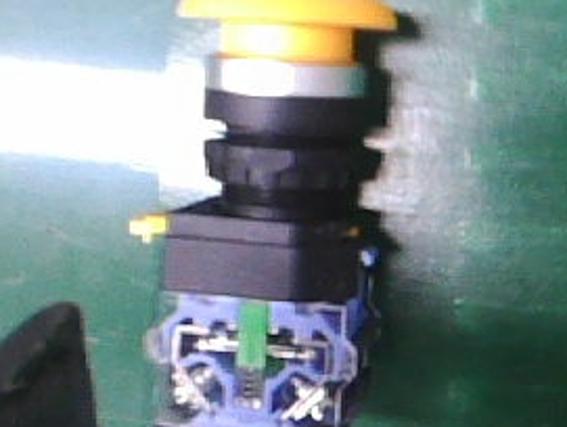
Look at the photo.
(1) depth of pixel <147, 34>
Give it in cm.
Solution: around 21.2 centimeters
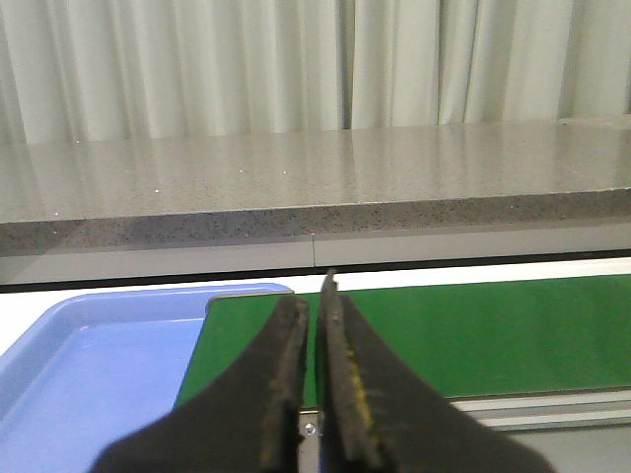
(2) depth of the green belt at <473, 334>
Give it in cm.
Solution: around 36.8 centimeters
